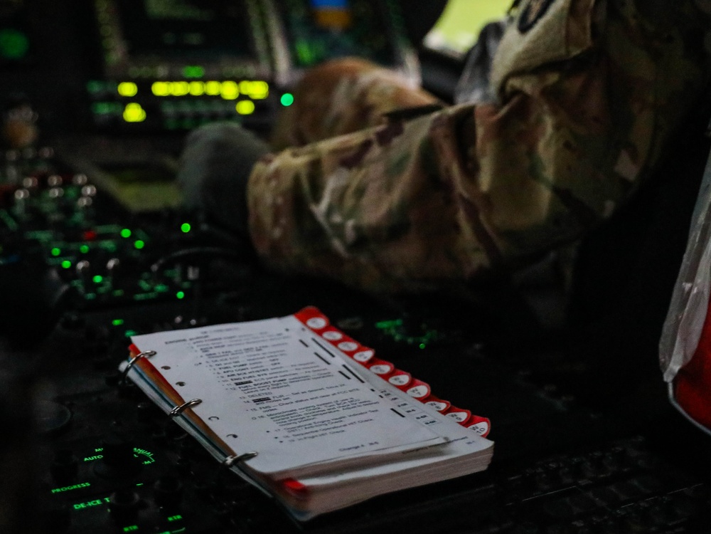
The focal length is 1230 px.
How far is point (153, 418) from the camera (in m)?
0.82
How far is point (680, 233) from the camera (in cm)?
94.3
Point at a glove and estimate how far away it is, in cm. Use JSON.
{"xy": [219, 172], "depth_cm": 120.6}
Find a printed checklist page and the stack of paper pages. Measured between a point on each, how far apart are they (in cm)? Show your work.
Printed checklist page: at (281, 396), depth ≈ 82.6 cm
Stack of paper pages: at (306, 410), depth ≈ 81.0 cm
Gap across the image ≈ 1.9 cm
Depth gap = 82.6 - 81.0 = 1.6 cm
Total distance = √(gap across the image² + depth gap²) = √(1.9² + 1.6²) = 2.5 cm
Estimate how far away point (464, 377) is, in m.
0.92
